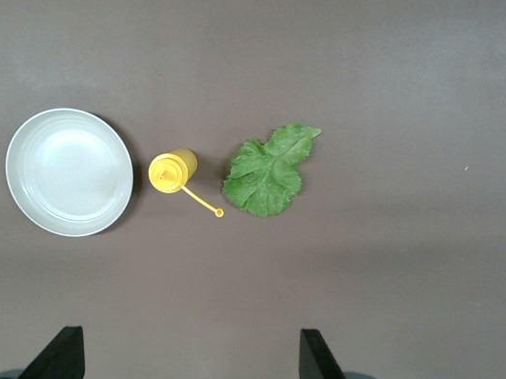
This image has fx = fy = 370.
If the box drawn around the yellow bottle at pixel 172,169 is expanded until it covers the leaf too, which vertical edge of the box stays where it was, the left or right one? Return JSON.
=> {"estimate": "left"}
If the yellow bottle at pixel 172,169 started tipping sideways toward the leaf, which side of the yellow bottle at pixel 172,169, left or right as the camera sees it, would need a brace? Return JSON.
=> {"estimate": "right"}
